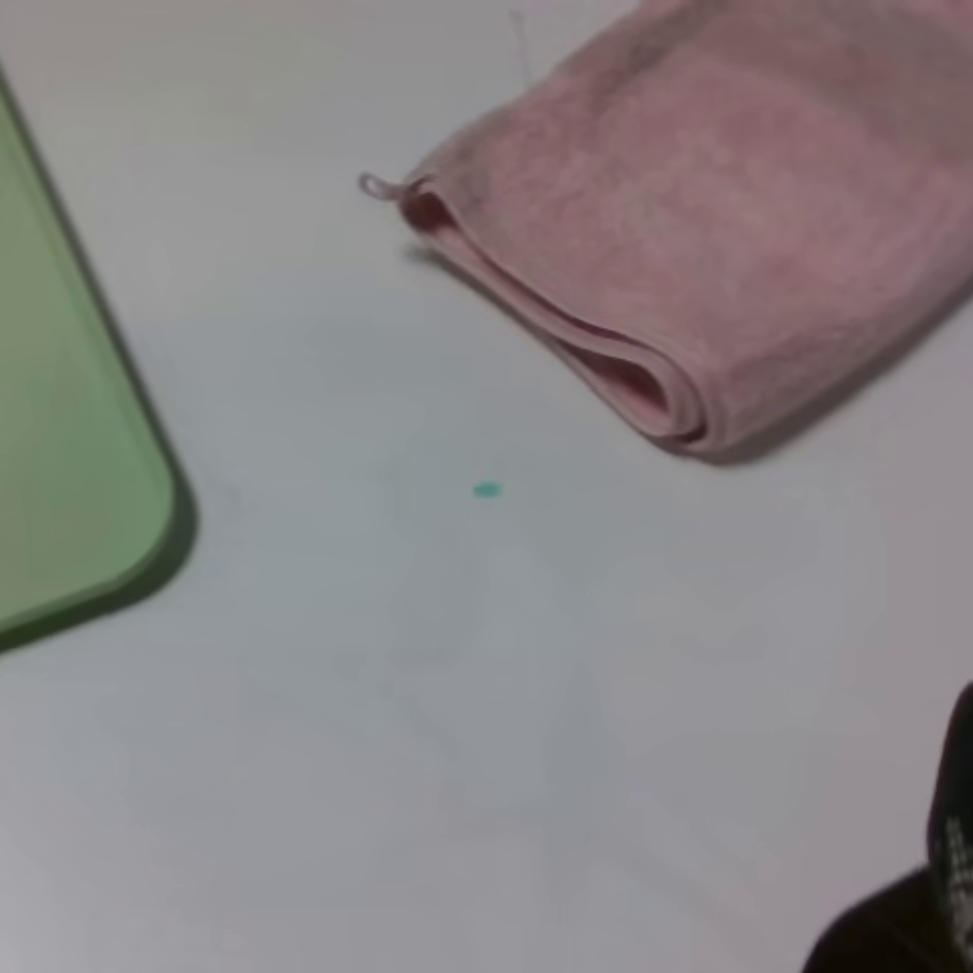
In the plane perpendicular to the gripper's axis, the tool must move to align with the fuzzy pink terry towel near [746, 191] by 13.2 cm to the right and 0.1 cm up.
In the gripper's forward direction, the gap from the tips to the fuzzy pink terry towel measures 35.2 cm.
